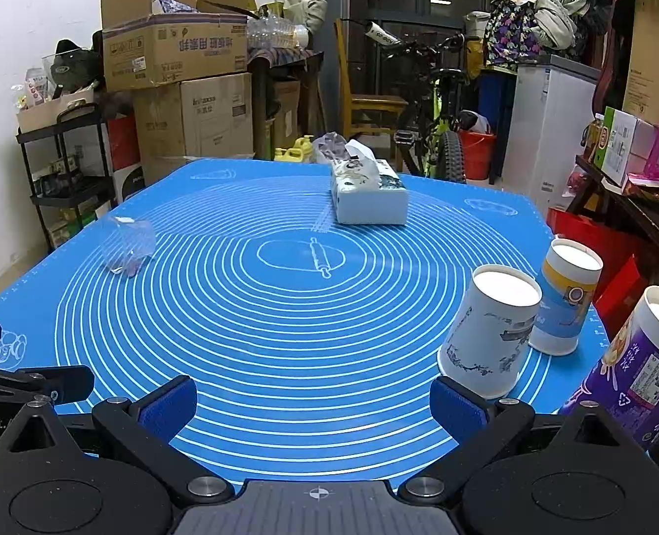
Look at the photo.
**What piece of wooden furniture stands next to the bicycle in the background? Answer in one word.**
Chair

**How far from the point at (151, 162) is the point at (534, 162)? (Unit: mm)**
~1460 millimeters

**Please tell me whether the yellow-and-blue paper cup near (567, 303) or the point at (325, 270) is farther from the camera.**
the point at (325, 270)

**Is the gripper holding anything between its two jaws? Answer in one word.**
No

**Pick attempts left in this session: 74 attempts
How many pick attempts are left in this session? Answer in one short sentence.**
There are 74 attempts left in this session.

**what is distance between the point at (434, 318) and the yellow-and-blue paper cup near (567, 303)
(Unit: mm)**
~118 millimeters

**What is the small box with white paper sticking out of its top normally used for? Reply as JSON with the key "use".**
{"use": "holding and dispensing tissues"}

